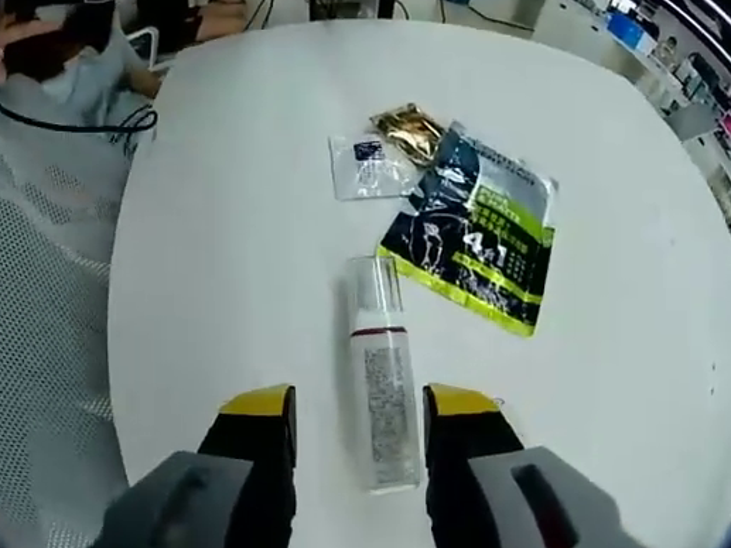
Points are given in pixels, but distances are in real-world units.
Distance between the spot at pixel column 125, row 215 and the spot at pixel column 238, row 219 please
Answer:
4.3 inches
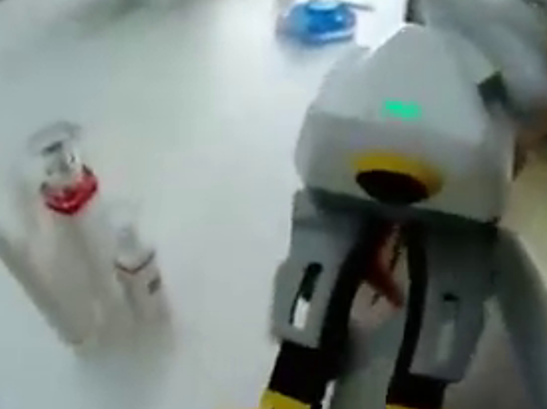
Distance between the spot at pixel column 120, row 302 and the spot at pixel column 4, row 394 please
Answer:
5.5 inches
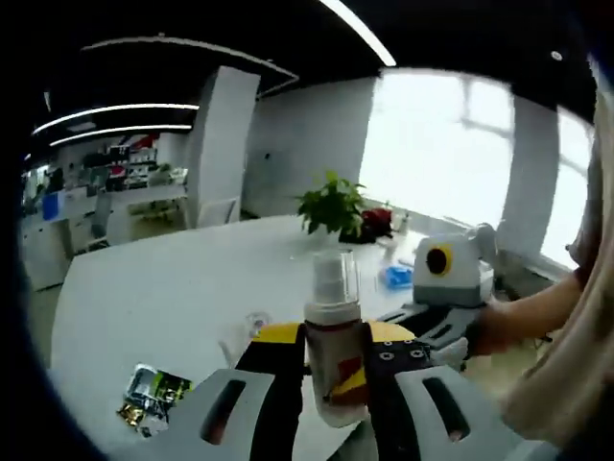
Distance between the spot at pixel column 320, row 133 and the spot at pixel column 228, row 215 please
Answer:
72.1 inches
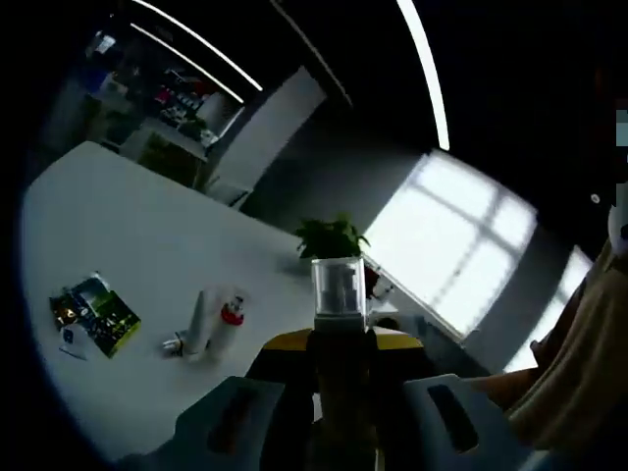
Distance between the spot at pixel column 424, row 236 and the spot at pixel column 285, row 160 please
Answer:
104.4 inches
